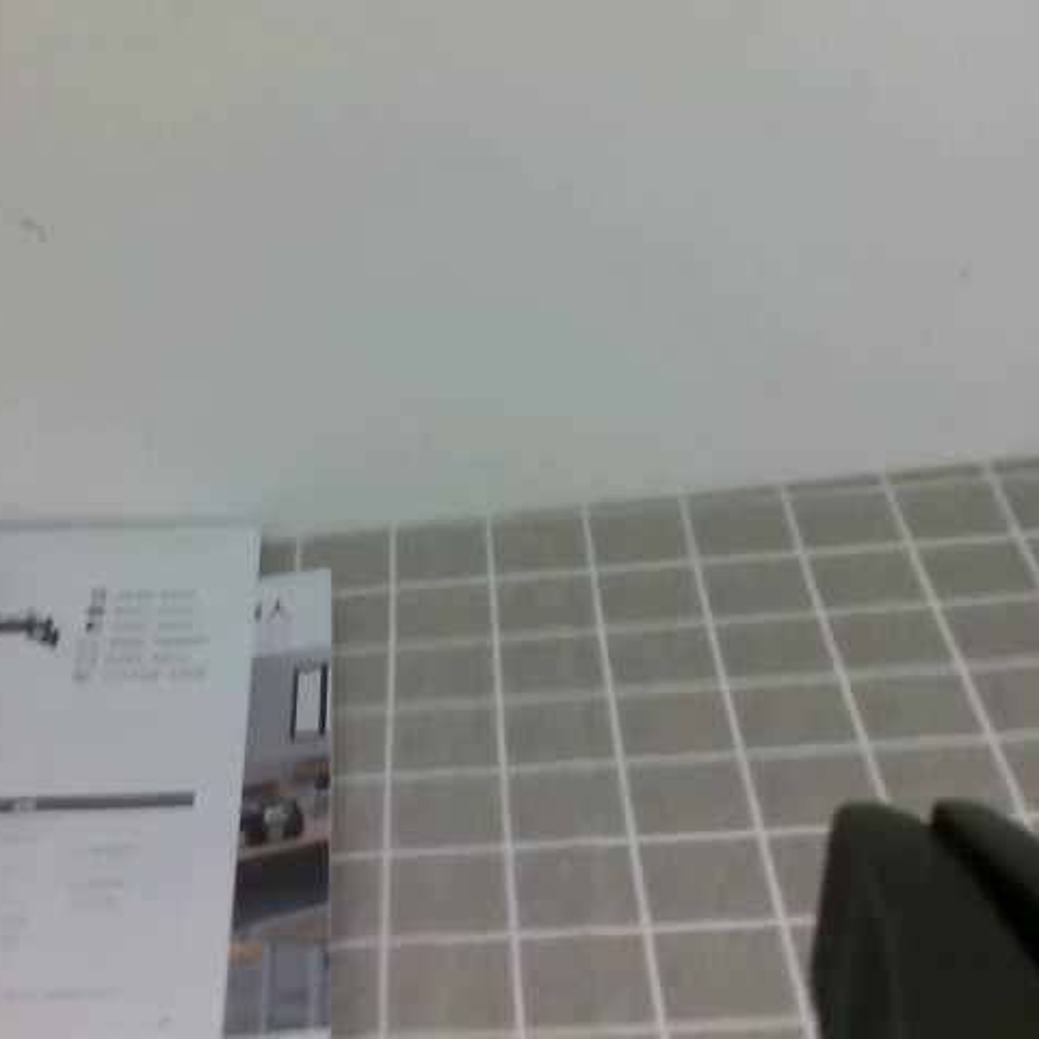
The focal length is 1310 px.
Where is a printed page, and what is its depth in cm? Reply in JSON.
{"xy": [278, 975], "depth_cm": 48.1}
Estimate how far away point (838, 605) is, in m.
0.594
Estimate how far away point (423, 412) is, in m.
0.617
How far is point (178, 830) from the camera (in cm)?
53.2
